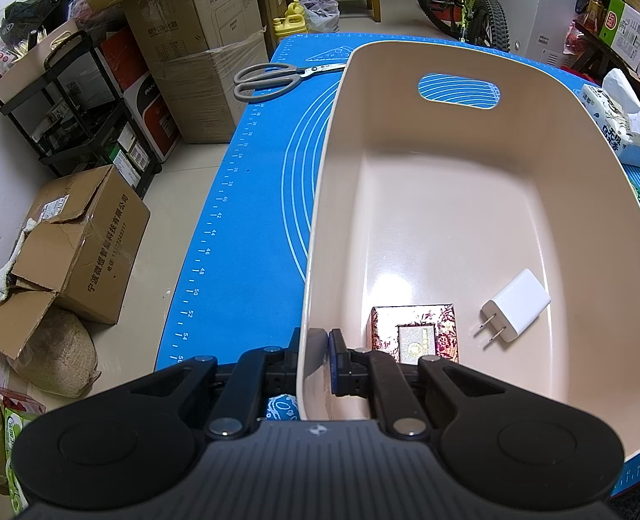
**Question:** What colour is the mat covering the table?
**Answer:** Bright blue

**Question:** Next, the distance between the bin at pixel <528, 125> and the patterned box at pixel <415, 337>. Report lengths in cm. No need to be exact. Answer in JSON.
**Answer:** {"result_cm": 23}

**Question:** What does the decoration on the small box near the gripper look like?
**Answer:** It has a dark red and pale floral-looking pattern around a light rectangular panel.

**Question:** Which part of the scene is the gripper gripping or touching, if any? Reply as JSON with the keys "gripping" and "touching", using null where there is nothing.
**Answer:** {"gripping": "side wall of the pale plastic bin", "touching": "side wall of the pale plastic bin"}

